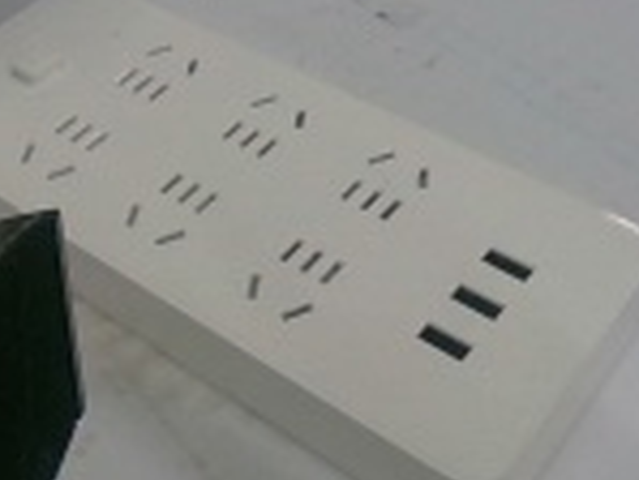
How far away does the surface at (x=32, y=336) sit from the point where this was shot?
[A] 227 mm
[B] 103 mm
[C] 498 mm
B
how far is it the surface at (x=32, y=336) to the surface at (x=538, y=345)
[A] 78 mm
[B] 233 mm
[C] 46 mm
[D] 135 mm
D
closer to camera: the surface at (x=349, y=49) or the surface at (x=538, y=345)?
[A] the surface at (x=349, y=49)
[B] the surface at (x=538, y=345)
B
Which of these two is further from the camera: the surface at (x=109, y=100), the surface at (x=589, y=417)?
[A] the surface at (x=109, y=100)
[B] the surface at (x=589, y=417)
A
How far back from the lens is the surface at (x=57, y=173)?
[A] 163 mm
[B] 101 mm
[C] 262 mm
[D] 421 mm
C
Estimate depth: the surface at (x=190, y=387).
[A] 124 mm
[B] 245 mm
B
